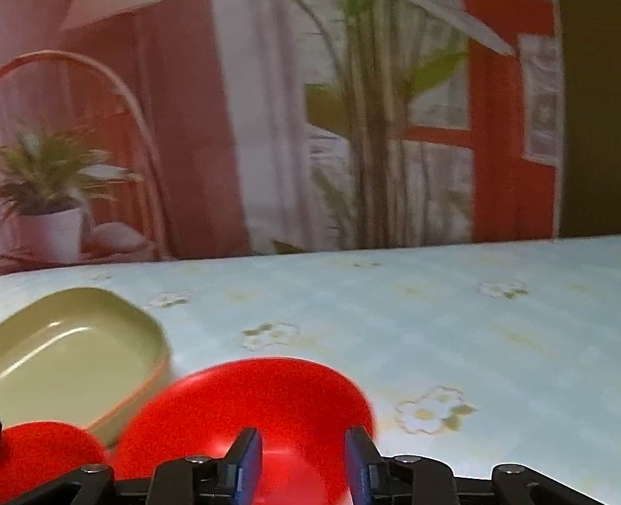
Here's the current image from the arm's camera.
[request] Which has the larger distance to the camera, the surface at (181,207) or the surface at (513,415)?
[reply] surface at (181,207)
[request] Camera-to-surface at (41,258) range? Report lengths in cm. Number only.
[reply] 70.2
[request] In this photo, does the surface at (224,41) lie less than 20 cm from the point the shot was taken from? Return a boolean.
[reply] False
